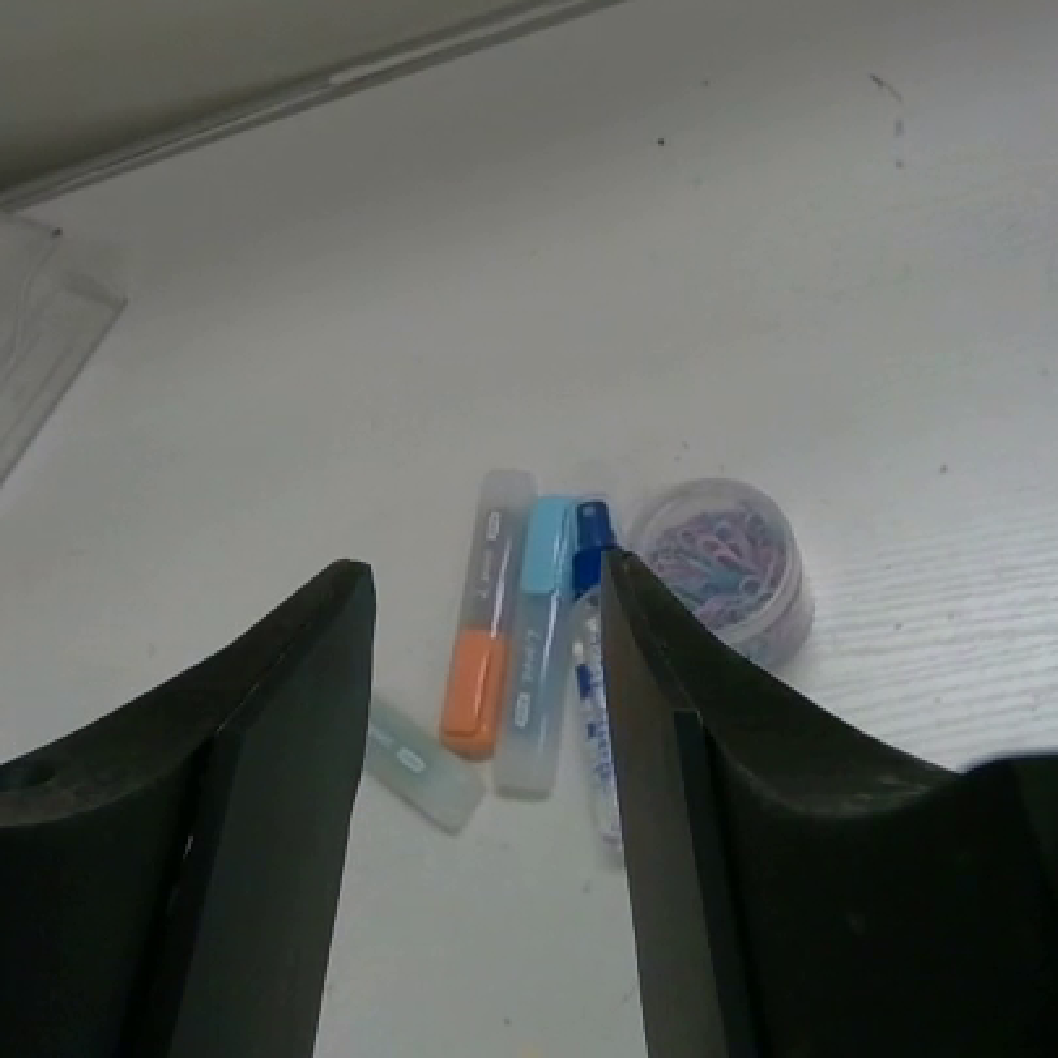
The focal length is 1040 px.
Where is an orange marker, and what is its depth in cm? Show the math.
Position in the image: (508, 489)
Edge pixels: (464, 756), (511, 470)
Size in the image = sqrt((511 - 464)^2 + (756 - 470)^2) = 290 px
Actual size: about 12.2 cm
Distance = focal length * actual size / size in the image = 1040 * 12.2 / 290 = 43.8 cm
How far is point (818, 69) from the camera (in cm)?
50.3
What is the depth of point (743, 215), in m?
0.478
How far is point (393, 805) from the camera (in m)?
0.403
